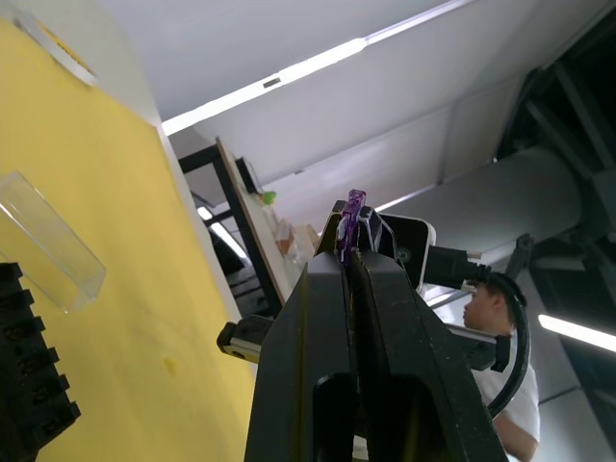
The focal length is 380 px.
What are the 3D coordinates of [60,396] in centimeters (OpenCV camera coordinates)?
(-10.7, 7.0, 16.0)

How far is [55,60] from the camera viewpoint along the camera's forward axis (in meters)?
0.375

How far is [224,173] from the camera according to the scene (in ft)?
3.737

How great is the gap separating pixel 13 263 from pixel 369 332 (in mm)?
171

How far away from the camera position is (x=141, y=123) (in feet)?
1.838

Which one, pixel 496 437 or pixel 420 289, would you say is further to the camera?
pixel 420 289

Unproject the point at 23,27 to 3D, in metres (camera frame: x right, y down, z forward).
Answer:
(-0.262, -0.188, 0.339)

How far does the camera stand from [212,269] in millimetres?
611

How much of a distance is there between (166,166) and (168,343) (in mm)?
336

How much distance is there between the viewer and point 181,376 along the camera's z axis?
1.141 ft

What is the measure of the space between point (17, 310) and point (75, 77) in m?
0.351

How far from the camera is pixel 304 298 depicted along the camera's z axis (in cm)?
7.1

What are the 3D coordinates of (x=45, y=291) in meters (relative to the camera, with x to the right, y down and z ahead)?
(-0.151, 0.034, 0.213)

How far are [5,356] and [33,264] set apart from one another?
0.078m

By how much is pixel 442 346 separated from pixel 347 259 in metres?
0.037

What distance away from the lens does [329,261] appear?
8.3 cm

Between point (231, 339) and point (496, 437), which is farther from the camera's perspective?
point (231, 339)

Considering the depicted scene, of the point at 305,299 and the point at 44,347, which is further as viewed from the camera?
the point at 44,347

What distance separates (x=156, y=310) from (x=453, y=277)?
0.278 meters

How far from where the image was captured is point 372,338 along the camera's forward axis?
0.066 meters

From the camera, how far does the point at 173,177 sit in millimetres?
612
